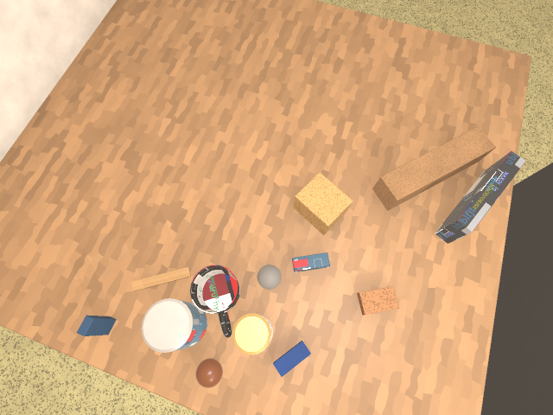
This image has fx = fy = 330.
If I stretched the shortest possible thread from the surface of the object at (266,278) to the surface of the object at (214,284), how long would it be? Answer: ~3.3 centimeters.
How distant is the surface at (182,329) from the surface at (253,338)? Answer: ~10.6 centimeters.
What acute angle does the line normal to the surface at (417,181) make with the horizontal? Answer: ~89°.
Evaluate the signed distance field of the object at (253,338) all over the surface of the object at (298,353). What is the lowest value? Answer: ~2.9 centimeters.
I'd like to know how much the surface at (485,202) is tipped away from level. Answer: ~0°.
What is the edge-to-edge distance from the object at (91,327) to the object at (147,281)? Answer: ~5.3 centimeters.
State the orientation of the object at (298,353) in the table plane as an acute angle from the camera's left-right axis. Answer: ~35°.
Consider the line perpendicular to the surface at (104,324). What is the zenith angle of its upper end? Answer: ~90°.
